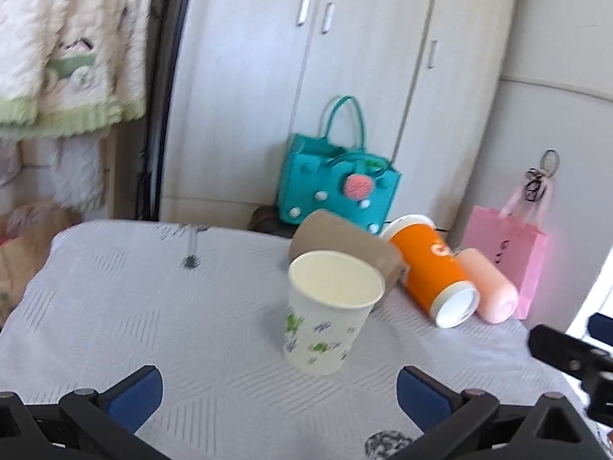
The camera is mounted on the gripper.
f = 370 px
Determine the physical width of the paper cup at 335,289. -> About 6 centimeters
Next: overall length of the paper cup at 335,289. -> About 10 centimeters
